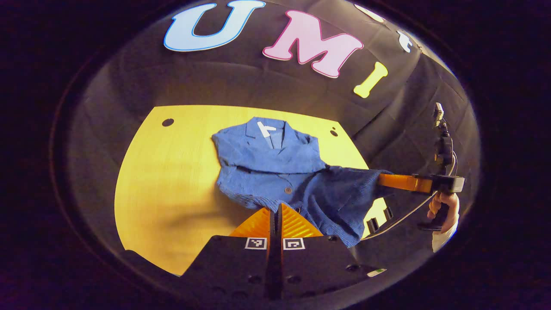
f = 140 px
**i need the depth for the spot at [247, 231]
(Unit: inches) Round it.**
4 inches.

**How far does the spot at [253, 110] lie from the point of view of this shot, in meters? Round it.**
About 0.60 meters from the camera.

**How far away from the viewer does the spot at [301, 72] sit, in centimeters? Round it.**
It's roughly 44 centimeters from the lens.

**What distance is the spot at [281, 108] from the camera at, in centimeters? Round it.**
Depth: 63 centimeters.

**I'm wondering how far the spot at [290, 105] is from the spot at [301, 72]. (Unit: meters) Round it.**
It's about 0.20 meters.

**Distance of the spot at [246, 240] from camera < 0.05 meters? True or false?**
False.

